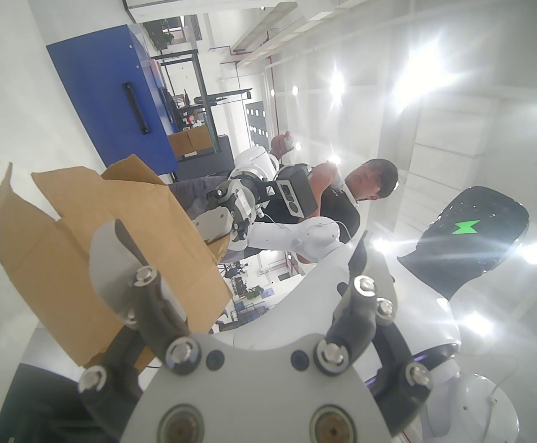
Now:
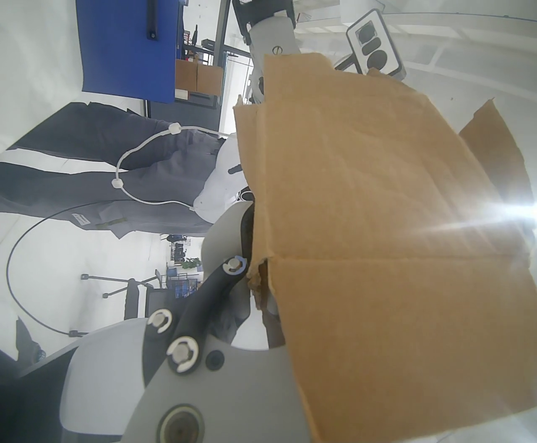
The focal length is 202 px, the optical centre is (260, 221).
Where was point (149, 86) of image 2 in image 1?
[157, 165]
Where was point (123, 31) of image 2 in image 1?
[125, 137]
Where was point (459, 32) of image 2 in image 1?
out of view
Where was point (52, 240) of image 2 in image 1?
hidden
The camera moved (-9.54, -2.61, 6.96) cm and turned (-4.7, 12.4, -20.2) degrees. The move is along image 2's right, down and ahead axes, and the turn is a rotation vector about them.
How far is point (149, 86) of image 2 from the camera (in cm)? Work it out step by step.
Match in image 1: (157, 165)
Lens distortion: too large to triangulate
Depth ≈ 48.6 cm
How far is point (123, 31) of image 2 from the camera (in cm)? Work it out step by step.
Match in image 1: (125, 137)
Lens distortion: too large to triangulate
Depth ≈ 39.1 cm
